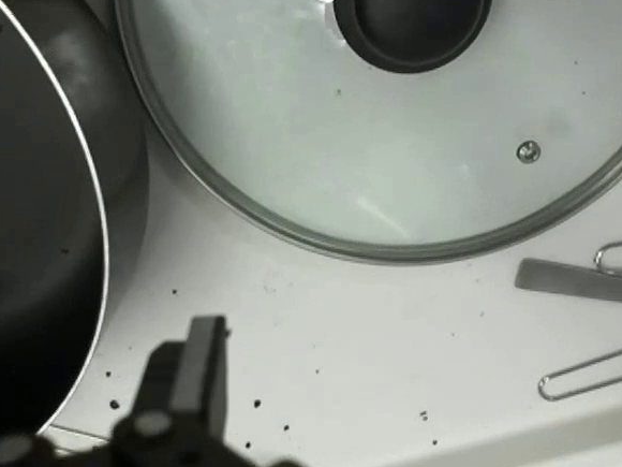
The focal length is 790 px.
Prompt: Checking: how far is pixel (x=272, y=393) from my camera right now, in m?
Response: Its depth is about 0.417 meters.

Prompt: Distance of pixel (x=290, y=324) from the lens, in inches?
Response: 15.8 inches from the camera.

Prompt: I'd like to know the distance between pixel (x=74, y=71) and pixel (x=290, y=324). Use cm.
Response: Approximately 17.9 centimeters.

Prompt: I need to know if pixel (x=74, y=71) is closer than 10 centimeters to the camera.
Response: no

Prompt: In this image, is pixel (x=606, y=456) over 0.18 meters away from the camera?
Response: yes

